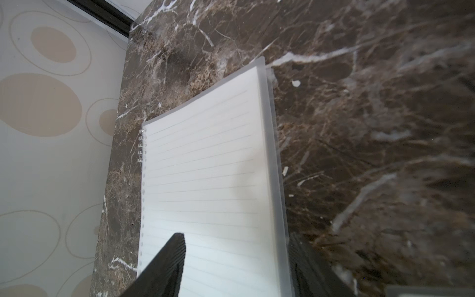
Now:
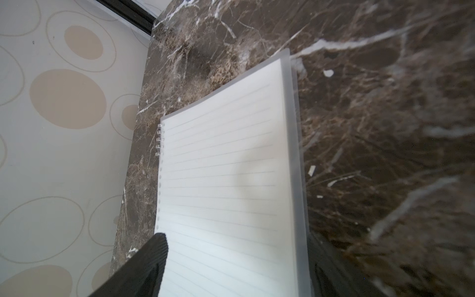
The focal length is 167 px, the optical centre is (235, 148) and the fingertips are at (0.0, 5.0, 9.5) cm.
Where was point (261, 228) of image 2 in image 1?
[244, 226]
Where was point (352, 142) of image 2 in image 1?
[316, 145]
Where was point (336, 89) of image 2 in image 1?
[303, 98]
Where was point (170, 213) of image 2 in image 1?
[155, 219]
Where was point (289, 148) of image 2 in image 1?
[267, 151]
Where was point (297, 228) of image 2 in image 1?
[277, 226]
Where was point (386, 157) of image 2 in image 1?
[343, 158]
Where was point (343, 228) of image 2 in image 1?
[311, 222]
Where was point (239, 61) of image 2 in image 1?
[217, 69]
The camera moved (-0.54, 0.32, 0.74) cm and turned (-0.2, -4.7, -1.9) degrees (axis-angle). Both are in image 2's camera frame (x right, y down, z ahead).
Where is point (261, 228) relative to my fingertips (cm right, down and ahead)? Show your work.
Match in image 1: (244, 226)
Lens distortion: small
Without the rotation = (244, 226) rotated by (0.2, 4.7, 1.9) degrees = (255, 226)
Shift in x = 255 − 261 = -6 px, too small to triangulate
Estimated depth ≈ 11.7 cm
Right of the camera ≈ 1.8 cm
Down from the camera ≈ 5.3 cm
Offset = (right, down, depth) − fingertips = (1.8, 5.3, 11.7) − (0.0, 5.0, 9.5) = (1.8, 0.3, 2.2) cm
Between the fingers? no
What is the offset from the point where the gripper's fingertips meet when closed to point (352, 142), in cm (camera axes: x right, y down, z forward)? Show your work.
Match in image 1: (316, 145)
Lens distortion: small
Without the rotation = (316, 145) rotated by (0.2, 4.7, 1.9) degrees = (334, 147)
Shift in x = 334 − 352 = -18 px
Pixels from centre = 334 − 235 = 99 px
Depth = (focal length × move right − pixels from centre × move ahead) / shift = (167 × (-0.54) − 99 × 0.74) / (-18) = (-90.18 − 73.26) / (-18) = -163.44 / (-18) = 9.1 cm
Right of the camera = (x − centre x) × depth / focal length = (352 − 235) × 9.1 / 167 = 6.4 cm
Down from the camera = (y − centre y) × depth / focal length = (142 − 148) × 9.1 / 167 = -0.3 cm
Offset = (right, down, depth) − fingertips = (6.4, -0.3, 9.1) − (0.0, 5.0, 9.5) = (6.4, -5.3, -0.4) cm
Between the fingers? no
